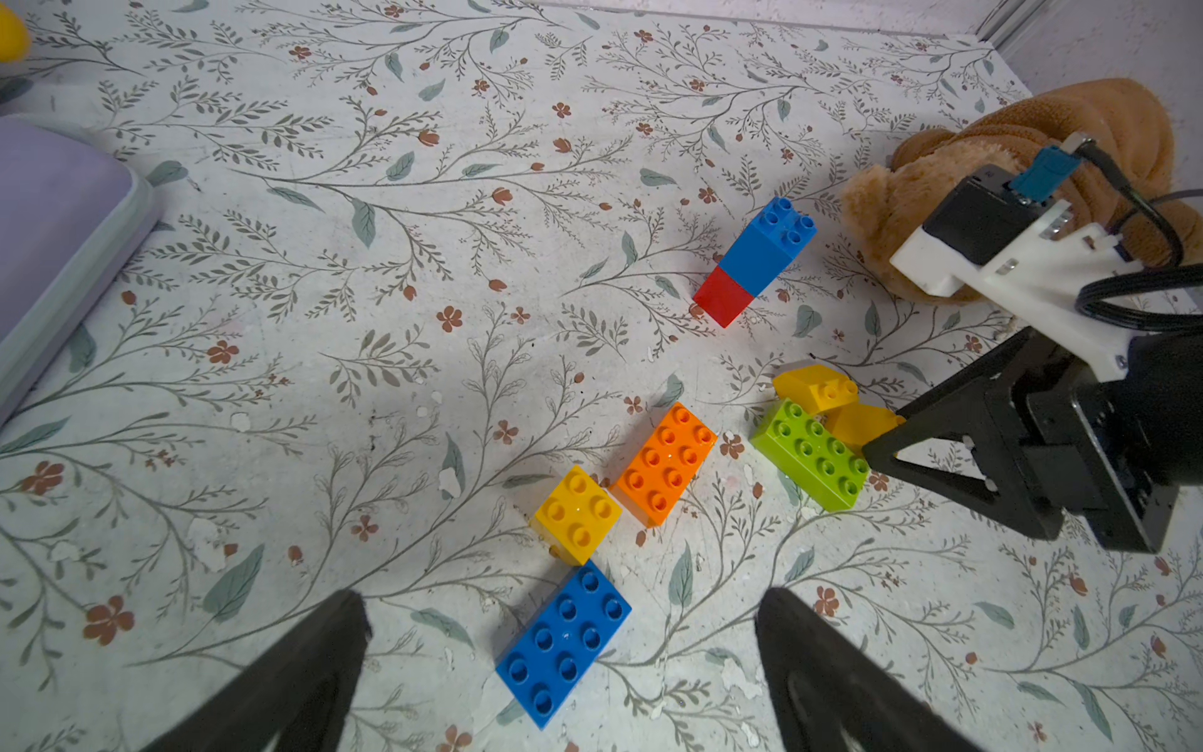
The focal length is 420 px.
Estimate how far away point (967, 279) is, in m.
0.194
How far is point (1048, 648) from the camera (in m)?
0.249
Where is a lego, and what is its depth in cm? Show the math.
Position in the image: (574, 521)
Endpoints: (548, 497), (603, 538)
Span in the image = sqrt((603 - 548)^2 + (538 - 497)^2) = 69 px
Physical span: about 3.2 cm
Distance = focal length * physical span / span in the image = 420 * 3.2 / 69 = 19.5 cm
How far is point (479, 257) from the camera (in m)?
0.290
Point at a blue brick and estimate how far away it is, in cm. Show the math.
Position in the image: (553, 653)
Endpoints: (535, 618), (590, 666)
Span in the image = sqrt((590 - 535)^2 + (666 - 618)^2) = 73 px
Physical span: about 3.3 cm
Distance = focal length * physical span / span in the image = 420 * 3.3 / 73 = 19.0 cm
